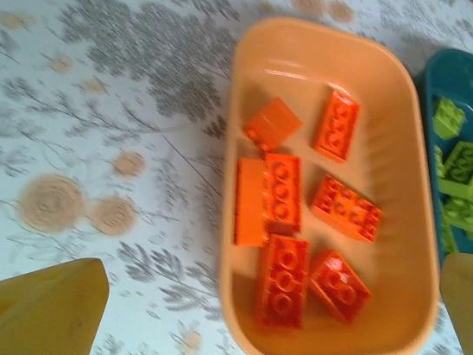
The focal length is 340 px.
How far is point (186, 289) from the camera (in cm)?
24.4
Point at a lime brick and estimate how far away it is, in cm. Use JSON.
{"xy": [449, 117], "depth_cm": 35.8}
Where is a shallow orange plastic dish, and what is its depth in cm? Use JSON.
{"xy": [290, 59], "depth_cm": 30.2}
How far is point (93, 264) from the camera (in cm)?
8.8
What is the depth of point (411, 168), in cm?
27.8
